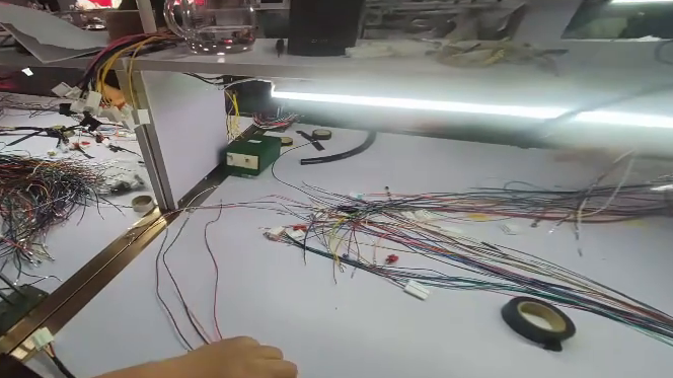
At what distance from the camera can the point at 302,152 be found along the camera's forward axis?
80.9 centimetres

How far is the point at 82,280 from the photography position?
39.6cm

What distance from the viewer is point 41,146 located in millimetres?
673

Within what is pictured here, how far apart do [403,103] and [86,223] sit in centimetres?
56.1

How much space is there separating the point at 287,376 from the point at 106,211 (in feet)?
1.461

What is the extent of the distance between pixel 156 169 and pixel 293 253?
28.3 centimetres

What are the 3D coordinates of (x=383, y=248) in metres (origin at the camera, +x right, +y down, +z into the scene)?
(0.063, 0.119, 0.558)

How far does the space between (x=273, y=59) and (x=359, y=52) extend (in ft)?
0.311

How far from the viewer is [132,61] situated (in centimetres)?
32.7

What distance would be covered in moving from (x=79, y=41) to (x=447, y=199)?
0.719 metres

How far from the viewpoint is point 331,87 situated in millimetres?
356

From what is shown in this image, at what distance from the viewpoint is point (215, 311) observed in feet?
1.342

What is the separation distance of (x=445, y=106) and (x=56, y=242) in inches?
24.14

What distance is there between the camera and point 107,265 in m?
0.425

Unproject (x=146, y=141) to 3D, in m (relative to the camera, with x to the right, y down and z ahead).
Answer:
(-0.285, -0.094, 0.428)

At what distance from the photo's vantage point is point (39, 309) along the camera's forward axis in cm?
35.5

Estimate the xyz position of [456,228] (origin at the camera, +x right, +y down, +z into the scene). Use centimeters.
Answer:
(18.2, 8.0, 63.2)

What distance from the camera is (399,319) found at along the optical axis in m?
0.475
